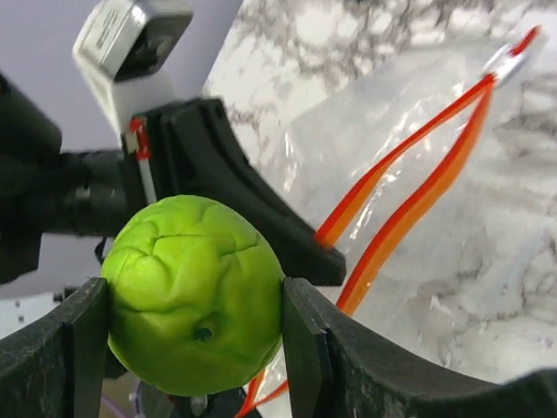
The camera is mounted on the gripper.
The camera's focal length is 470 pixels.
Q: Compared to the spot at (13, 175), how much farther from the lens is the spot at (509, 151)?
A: about 84 mm
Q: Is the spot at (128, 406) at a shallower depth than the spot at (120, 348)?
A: no
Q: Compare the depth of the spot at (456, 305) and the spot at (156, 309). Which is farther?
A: the spot at (456, 305)
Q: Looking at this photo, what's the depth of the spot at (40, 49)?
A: about 592 mm
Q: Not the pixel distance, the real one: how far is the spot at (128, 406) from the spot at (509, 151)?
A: about 523 mm
